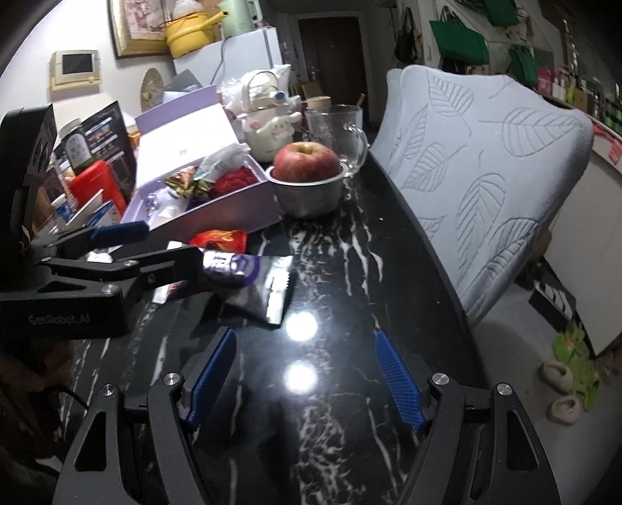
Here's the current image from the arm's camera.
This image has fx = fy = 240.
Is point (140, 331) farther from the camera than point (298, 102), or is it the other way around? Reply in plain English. Given point (140, 331) and point (298, 102), the farther one from the lens is point (298, 102).
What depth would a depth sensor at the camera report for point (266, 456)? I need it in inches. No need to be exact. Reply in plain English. Point (266, 456) lies at roughly 5 inches from the camera.
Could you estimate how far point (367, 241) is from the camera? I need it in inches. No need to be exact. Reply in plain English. The camera is separated from point (367, 241) by 10 inches.
